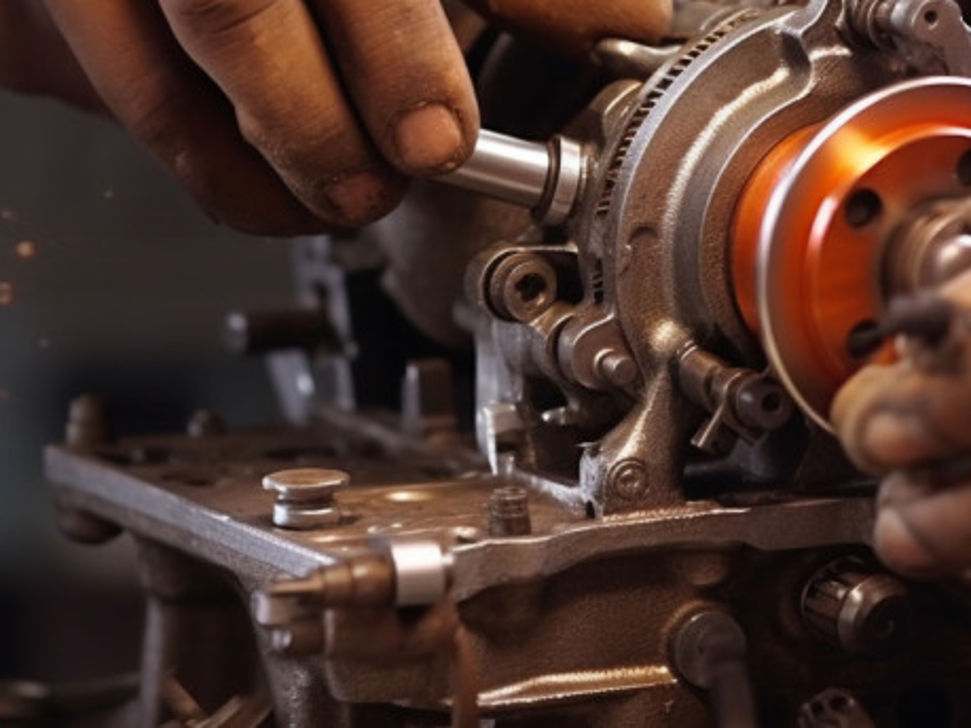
<question>The orange metal disc is how far from the camera?</question>
<answer>0.481 m</answer>
<question>Please tell me whether the point at [705, 356] or the bolt at [278, 329] is farther from the camera.</question>
<answer>the bolt at [278, 329]</answer>
<question>What depth does the camera see the hex bolt at [855, 606] at?</question>
<answer>0.491 m</answer>
<question>From the camera, how far is the metal rod at [523, 172]?</question>
<answer>0.531 m</answer>
<question>Depth estimate for the point at [895, 159], please.</question>
<answer>0.481 m</answer>
<question>What is the distance between the camera and the point at [303, 326]?</question>
<answer>0.640 m</answer>
<question>How far is the metal rod at [523, 172] from the orange metal disc at [862, 212]?</question>
<answer>0.074 m</answer>
